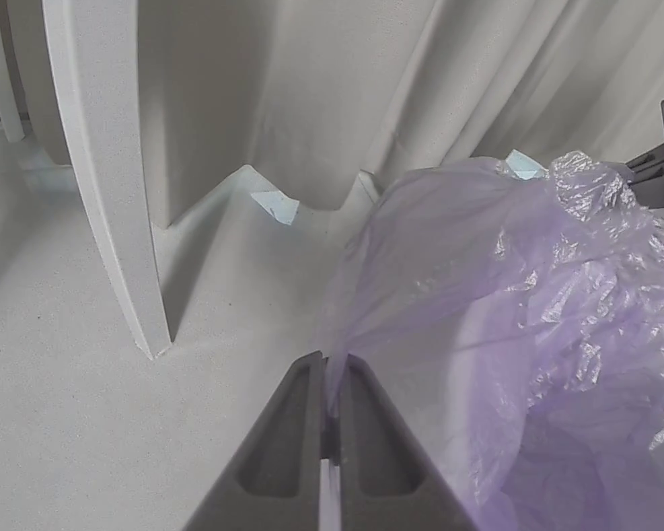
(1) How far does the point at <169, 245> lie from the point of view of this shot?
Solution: 0.383 m.
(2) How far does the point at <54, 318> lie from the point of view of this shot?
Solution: 0.296 m.
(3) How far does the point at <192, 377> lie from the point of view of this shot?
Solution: 0.319 m.
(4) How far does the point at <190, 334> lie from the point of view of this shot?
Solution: 0.340 m.
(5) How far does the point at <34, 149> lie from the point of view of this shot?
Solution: 0.372 m.
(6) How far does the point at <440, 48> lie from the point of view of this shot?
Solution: 0.335 m.
